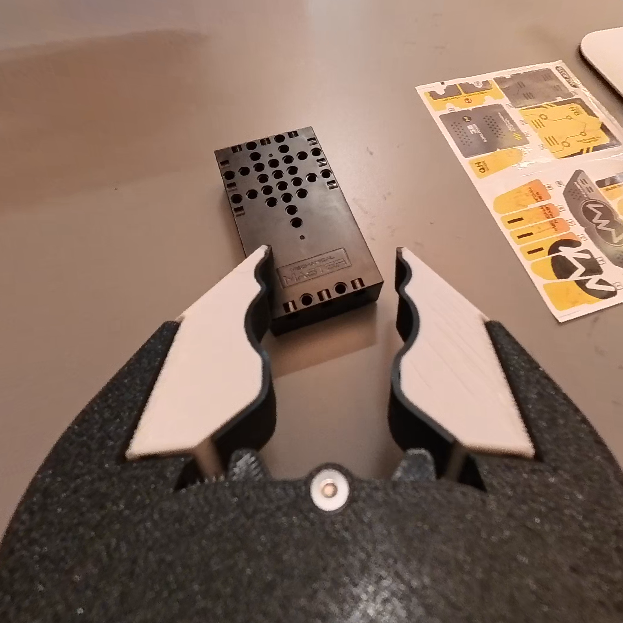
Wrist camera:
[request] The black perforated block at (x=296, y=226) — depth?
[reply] Roughly 16.6 cm from the viewpoint.
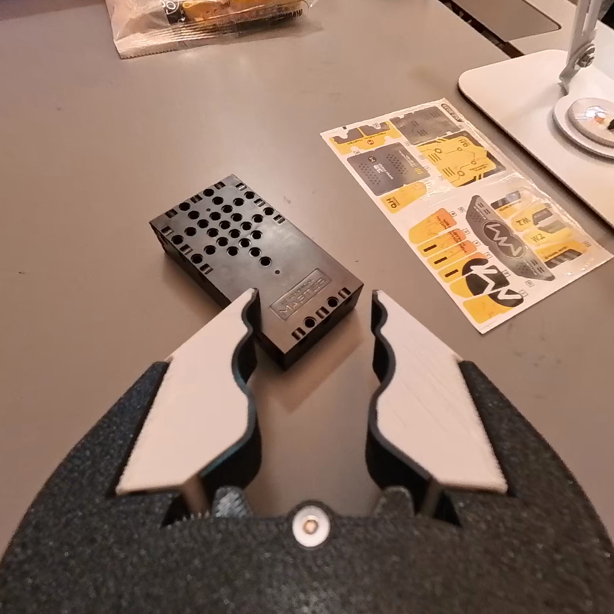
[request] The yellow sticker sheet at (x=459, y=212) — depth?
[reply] Roughly 22.6 cm from the viewpoint.
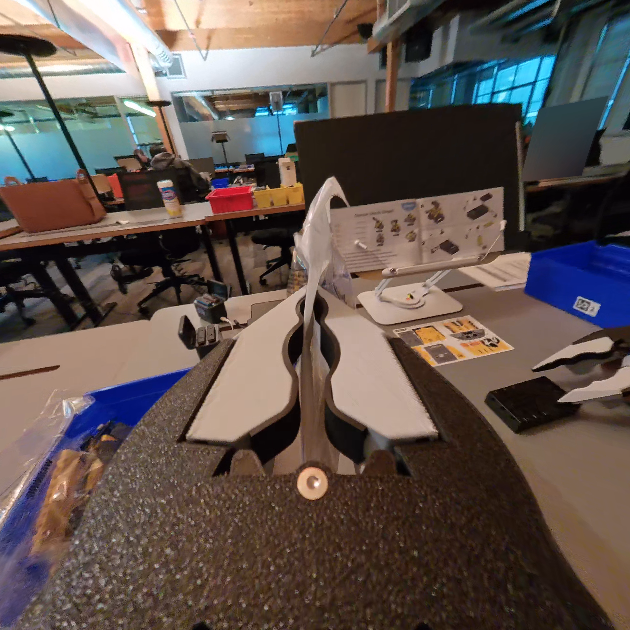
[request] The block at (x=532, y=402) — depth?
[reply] Roughly 38.1 cm from the viewpoint.
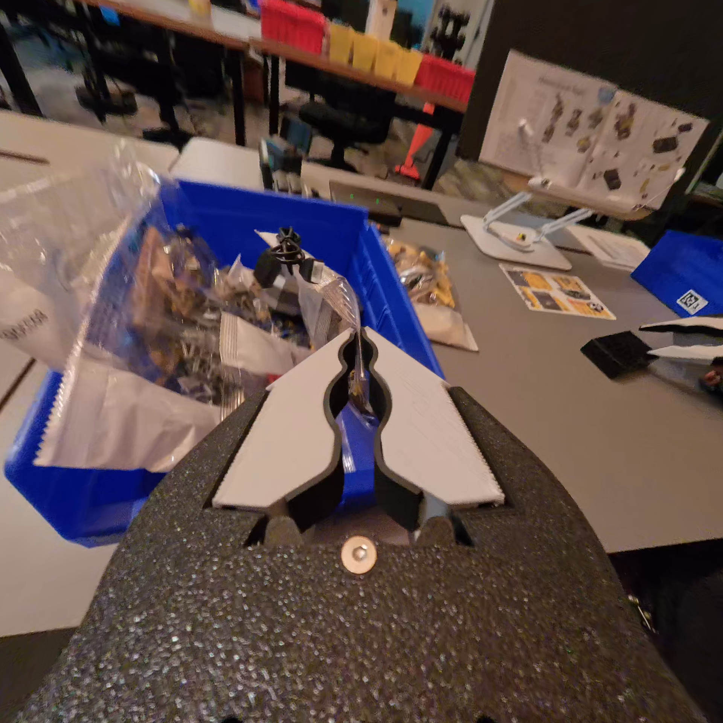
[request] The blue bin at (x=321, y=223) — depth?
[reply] Roughly 34.4 cm from the viewpoint.
